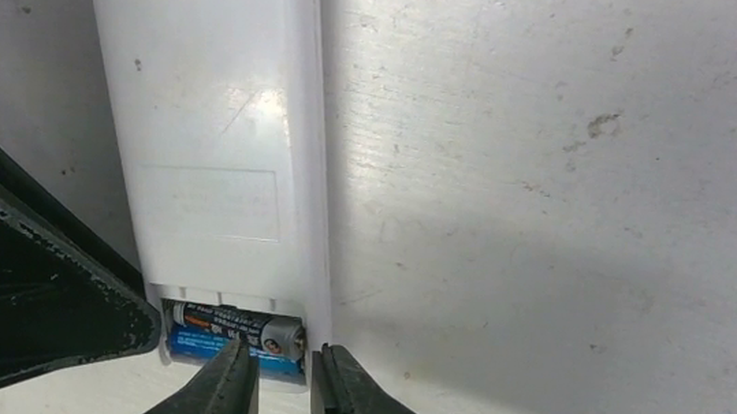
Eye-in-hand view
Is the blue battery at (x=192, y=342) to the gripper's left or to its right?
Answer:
Left
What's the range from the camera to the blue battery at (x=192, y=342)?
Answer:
~6.9 inches
